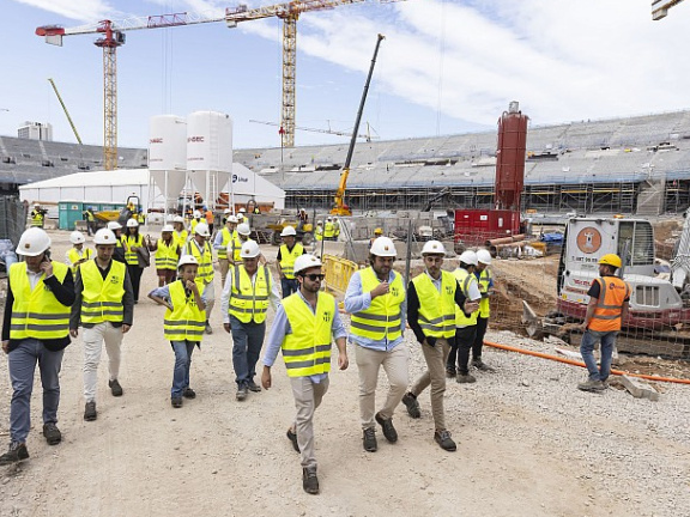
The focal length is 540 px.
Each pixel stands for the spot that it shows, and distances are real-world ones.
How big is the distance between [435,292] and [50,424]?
3.70 m

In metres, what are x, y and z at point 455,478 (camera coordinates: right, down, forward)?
(0.90, 1.79, 4.40)

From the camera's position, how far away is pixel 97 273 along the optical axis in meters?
5.44

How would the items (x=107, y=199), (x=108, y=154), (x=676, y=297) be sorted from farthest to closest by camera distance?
(x=108, y=154)
(x=107, y=199)
(x=676, y=297)

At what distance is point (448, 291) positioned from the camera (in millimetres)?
5185

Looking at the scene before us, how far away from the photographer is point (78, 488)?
4.03 m

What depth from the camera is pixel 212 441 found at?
193 inches

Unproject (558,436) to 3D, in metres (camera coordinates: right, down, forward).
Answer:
(2.11, 1.76, 5.39)

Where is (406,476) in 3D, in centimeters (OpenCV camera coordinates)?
(50, 177, 436)

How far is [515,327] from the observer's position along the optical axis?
10.6 meters

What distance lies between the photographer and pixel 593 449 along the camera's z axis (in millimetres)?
5107

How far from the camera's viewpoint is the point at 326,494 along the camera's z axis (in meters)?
4.04

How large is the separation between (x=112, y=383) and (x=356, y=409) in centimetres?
277

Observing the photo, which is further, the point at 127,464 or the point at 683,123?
the point at 683,123

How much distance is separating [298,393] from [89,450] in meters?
2.07

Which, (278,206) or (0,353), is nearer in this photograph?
(0,353)

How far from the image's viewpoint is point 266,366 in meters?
4.19

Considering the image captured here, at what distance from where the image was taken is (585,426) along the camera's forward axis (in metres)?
5.67

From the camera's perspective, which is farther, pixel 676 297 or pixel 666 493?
pixel 676 297

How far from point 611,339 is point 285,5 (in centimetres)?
7979

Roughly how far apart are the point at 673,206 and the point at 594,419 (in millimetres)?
39108

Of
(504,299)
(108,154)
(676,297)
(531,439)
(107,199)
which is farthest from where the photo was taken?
(108,154)

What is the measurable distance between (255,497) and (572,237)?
26.8 feet
